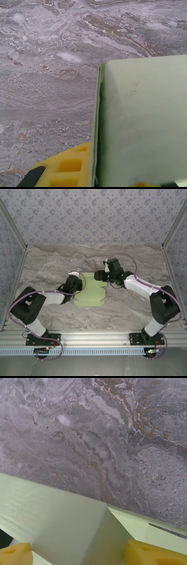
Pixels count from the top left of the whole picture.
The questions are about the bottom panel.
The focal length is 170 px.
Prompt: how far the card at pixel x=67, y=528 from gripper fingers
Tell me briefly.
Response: The separation between the fingertips and the card at pixel x=67, y=528 measures 1.3 cm.

